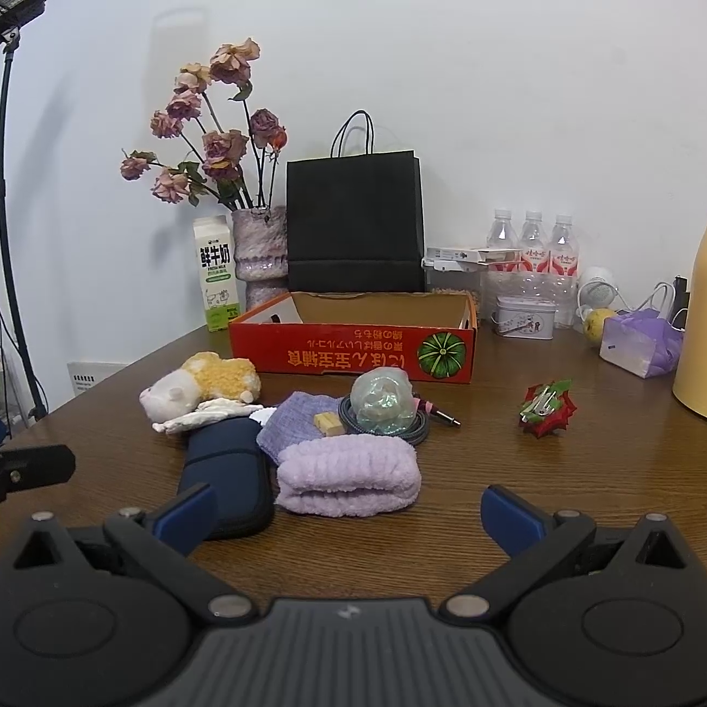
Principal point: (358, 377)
[request] Report x, y, z in cm for the purple cloth pouch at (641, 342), relative to the camera, with axes x forward, y left, z up.
[reply] (47.2, -41.9, 7.1)
